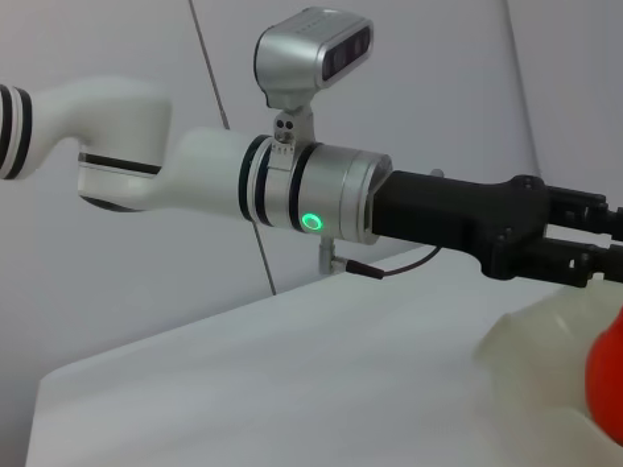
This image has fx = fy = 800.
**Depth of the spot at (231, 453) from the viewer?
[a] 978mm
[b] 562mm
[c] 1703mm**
b

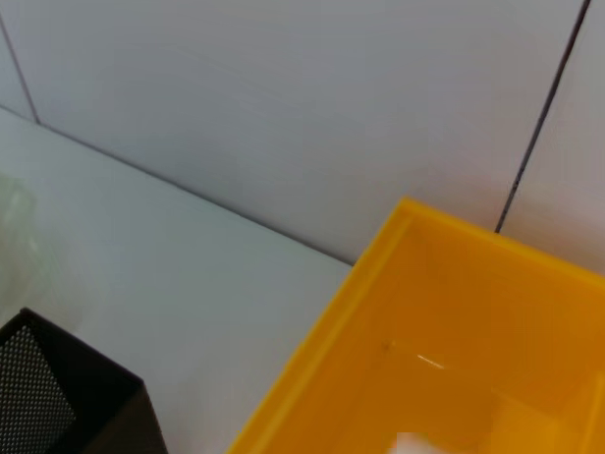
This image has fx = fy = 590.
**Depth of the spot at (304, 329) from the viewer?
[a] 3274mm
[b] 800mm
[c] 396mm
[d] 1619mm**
c

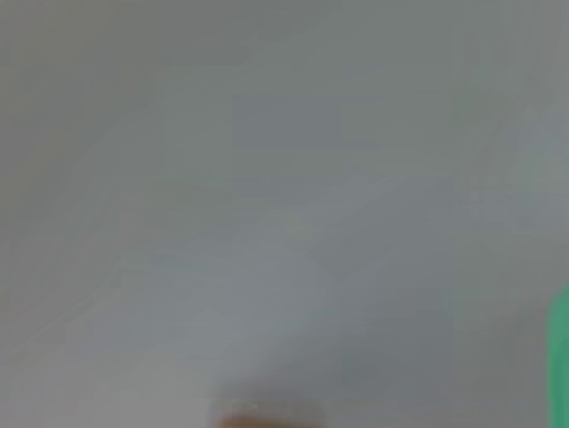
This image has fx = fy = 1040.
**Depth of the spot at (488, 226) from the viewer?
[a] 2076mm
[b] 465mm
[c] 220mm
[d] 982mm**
c

